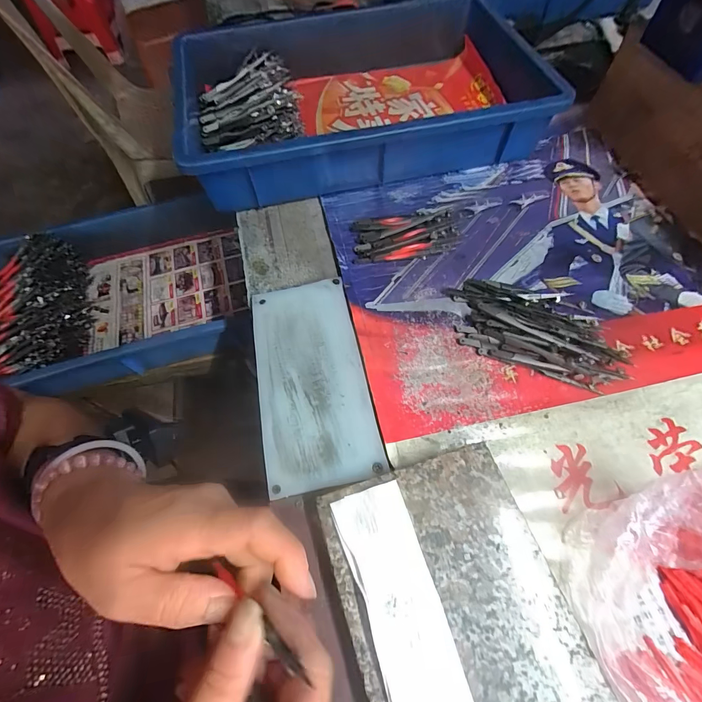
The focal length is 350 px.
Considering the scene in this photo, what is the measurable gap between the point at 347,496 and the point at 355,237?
274 millimetres

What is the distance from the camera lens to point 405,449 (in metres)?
0.28

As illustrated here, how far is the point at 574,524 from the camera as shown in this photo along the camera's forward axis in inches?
10.00

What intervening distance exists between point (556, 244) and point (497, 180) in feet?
0.38

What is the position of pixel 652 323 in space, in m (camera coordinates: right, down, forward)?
(0.285, -0.025, 0.334)

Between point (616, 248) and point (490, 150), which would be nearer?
point (616, 248)

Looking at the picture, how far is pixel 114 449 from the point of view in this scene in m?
0.26

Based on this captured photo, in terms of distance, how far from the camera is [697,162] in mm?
369

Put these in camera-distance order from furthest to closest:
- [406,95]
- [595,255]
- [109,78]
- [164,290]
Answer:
[109,78] > [164,290] > [406,95] > [595,255]

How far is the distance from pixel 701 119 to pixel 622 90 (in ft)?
0.34

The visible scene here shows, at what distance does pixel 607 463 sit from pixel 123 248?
0.77 m

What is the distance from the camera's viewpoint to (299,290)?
0.36m

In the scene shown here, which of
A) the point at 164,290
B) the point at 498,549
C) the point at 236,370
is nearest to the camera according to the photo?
the point at 498,549

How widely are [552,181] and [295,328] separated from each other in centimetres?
36.3

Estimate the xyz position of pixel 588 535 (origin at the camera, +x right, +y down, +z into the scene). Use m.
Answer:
(0.172, 0.134, 0.250)

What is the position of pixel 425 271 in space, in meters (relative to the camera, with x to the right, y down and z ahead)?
(0.078, -0.082, 0.372)

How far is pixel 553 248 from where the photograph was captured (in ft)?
1.25

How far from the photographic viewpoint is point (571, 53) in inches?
20.38

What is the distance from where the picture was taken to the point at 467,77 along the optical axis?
1.738ft

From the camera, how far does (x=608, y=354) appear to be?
29.4 centimetres

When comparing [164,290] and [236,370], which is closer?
[164,290]

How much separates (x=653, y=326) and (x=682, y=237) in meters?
0.13

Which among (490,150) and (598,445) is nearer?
(598,445)
